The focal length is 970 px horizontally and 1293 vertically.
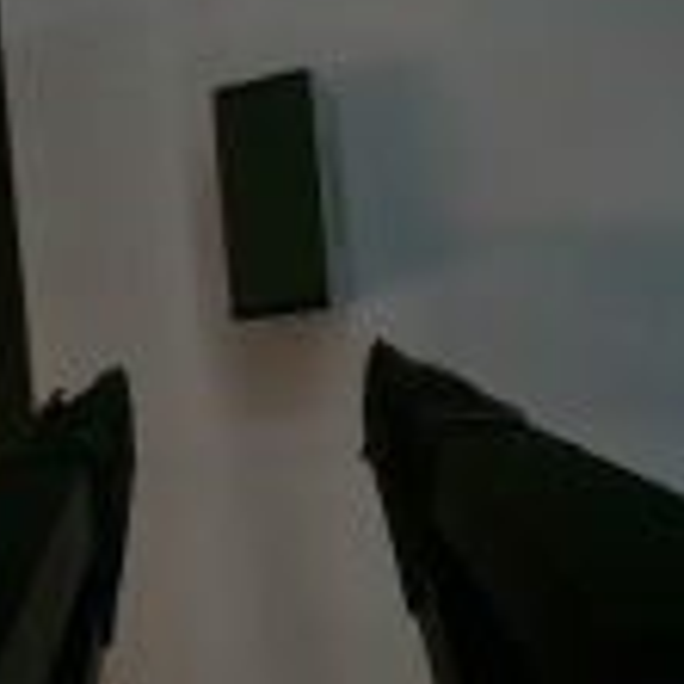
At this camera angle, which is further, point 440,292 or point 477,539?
point 440,292

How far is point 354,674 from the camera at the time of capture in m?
0.231

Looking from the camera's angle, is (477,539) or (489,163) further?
(489,163)

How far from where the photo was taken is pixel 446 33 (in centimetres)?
22.7

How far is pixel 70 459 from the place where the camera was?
10.9cm

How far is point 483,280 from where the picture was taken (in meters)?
0.226

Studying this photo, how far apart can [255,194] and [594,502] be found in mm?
111

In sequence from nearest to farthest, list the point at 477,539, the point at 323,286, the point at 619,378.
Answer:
the point at 477,539 → the point at 323,286 → the point at 619,378

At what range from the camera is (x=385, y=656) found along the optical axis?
230 mm

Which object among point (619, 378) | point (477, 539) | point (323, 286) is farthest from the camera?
point (619, 378)

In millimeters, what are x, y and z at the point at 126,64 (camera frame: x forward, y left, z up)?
(237, 54, 52)

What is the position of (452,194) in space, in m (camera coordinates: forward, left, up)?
(0.227, -0.025, 0.026)

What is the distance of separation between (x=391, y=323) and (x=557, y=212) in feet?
0.136

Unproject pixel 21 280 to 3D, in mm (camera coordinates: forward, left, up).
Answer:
(242, 83, 12)

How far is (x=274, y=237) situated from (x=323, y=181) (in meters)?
0.013

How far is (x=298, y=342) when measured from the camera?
23.2 centimetres

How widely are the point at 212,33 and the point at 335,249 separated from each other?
0.189 ft

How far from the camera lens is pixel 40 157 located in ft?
0.790

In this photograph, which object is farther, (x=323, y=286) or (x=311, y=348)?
(x=311, y=348)

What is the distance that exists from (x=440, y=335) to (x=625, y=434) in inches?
1.68

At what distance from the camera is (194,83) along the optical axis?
235mm

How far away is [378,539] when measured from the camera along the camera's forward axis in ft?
0.755
